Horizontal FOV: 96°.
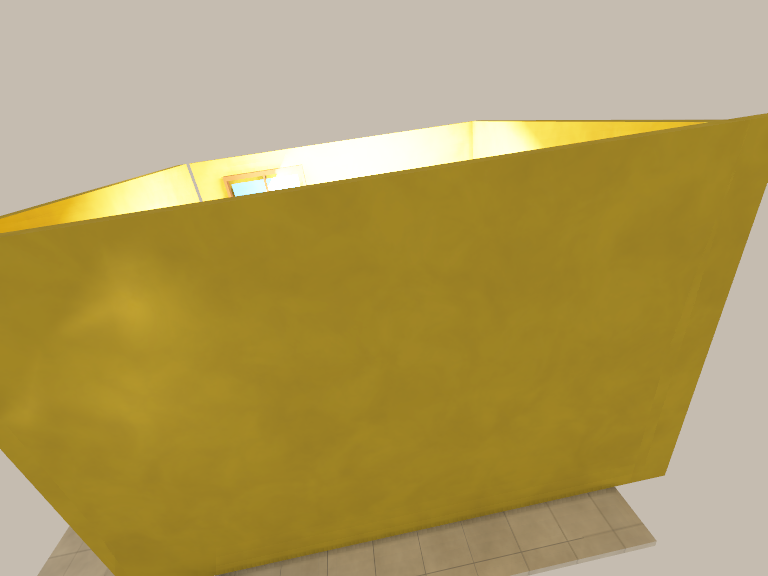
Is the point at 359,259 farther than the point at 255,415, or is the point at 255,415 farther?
the point at 255,415

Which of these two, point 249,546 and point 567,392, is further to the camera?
point 249,546

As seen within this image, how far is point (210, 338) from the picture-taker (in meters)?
1.51

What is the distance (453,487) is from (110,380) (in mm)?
1949

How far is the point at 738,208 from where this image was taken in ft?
5.20

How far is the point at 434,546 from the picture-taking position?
2229 mm

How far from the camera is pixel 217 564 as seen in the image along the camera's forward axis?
2197 millimetres

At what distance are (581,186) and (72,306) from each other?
6.884 feet

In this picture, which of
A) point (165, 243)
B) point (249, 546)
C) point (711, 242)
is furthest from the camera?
point (249, 546)

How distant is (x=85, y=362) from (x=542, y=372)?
84.63 inches

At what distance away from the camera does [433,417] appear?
74.64 inches

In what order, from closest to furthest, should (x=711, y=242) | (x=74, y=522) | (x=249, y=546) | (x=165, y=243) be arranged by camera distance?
(x=165, y=243) → (x=711, y=242) → (x=74, y=522) → (x=249, y=546)

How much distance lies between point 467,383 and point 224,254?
1314mm

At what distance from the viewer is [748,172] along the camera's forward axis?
151.4 cm

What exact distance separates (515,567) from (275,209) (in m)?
2.41

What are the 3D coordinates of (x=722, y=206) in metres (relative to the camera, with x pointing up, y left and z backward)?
(0.366, -1.521, -1.569)

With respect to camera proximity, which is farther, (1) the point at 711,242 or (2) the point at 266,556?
(2) the point at 266,556

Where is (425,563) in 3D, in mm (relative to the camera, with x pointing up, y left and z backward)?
(-1698, -256, -2152)

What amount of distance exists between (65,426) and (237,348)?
89.6 centimetres

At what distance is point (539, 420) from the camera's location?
2.02 metres

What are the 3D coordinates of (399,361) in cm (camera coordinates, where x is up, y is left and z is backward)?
(-35.8, -7.6, -170.2)

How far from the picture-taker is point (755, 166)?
150.6 cm

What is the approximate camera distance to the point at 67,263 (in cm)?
130.1
